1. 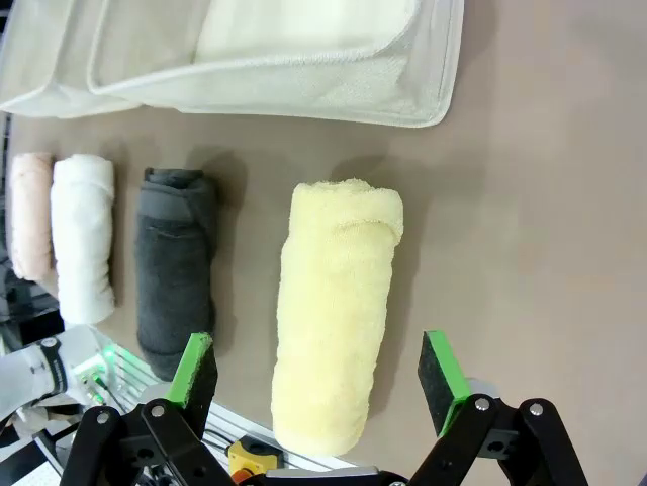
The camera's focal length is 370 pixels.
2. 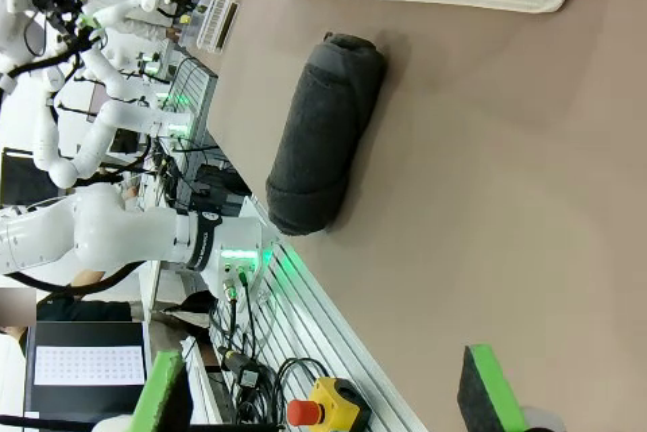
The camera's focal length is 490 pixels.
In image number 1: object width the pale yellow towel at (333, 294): 0.077 meters
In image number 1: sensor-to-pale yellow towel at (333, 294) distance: 0.231 meters
